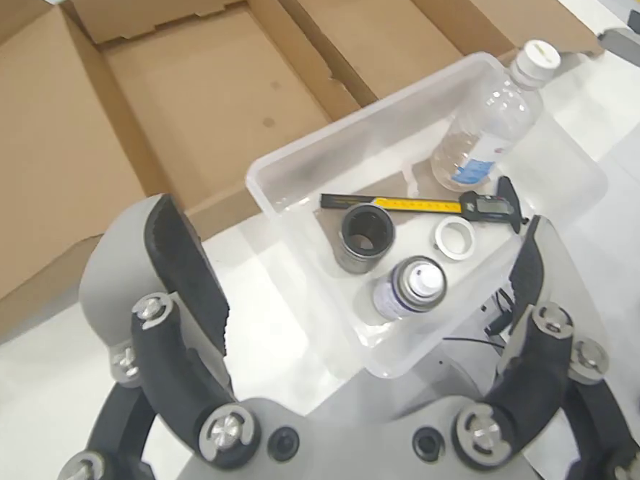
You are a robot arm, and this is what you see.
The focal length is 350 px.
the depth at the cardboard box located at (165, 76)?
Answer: 16.4 in
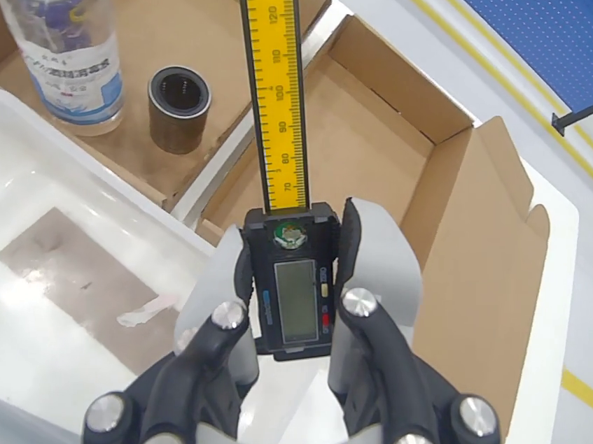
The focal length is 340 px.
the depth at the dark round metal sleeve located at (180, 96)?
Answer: 11.7 in
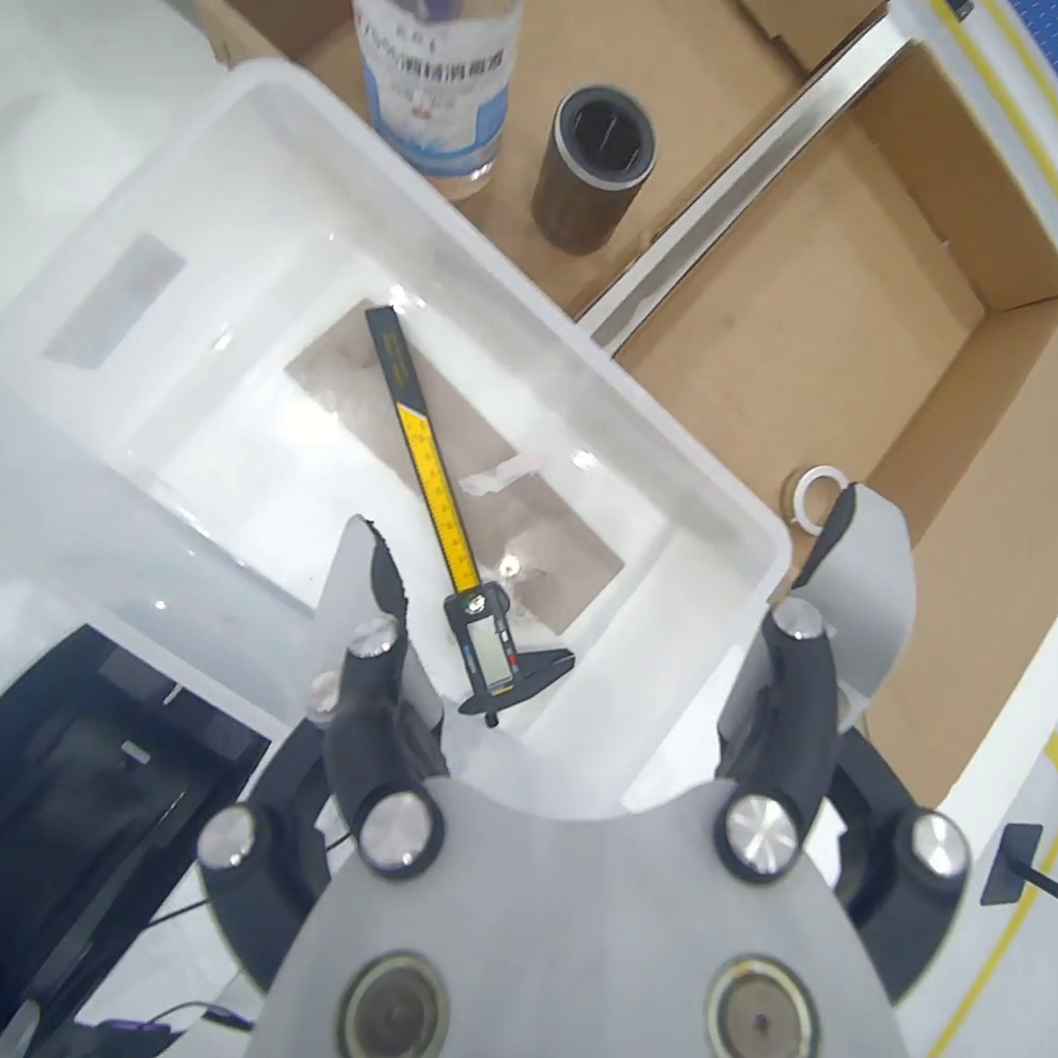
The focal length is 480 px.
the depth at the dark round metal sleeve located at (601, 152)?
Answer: 9.4 in
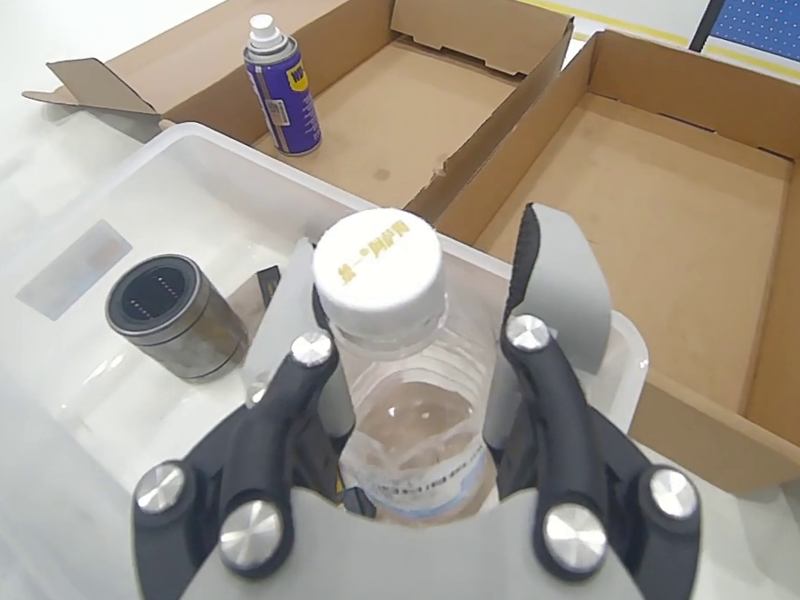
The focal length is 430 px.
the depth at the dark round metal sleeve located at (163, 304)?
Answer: 9.1 in
